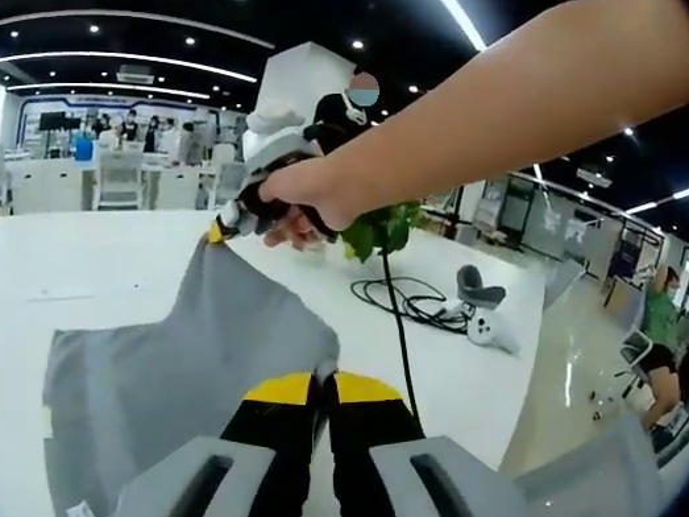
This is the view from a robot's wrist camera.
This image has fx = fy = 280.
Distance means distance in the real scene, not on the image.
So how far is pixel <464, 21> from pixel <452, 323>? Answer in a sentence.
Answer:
The segment joining pixel <464, 21> and pixel <452, 323> has a length of 2.615 meters.
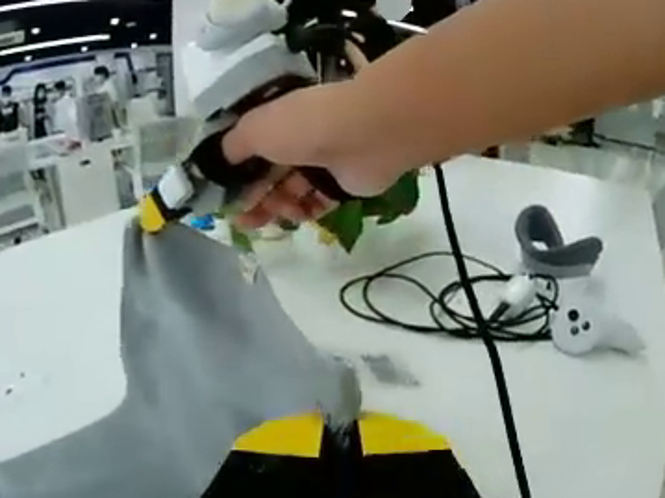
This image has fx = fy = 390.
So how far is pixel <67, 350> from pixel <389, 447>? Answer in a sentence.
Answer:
The segment joining pixel <67, 350> and pixel <389, 447> has a length of 0.507 meters.
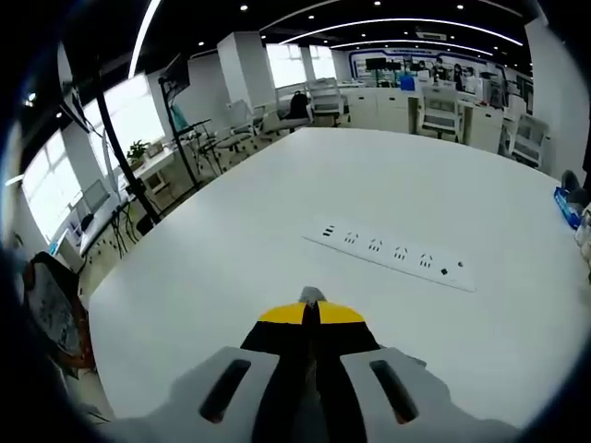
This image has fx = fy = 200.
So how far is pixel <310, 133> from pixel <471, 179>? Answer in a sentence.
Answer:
The segment joining pixel <310, 133> and pixel <471, 179> has a length of 0.674 meters.
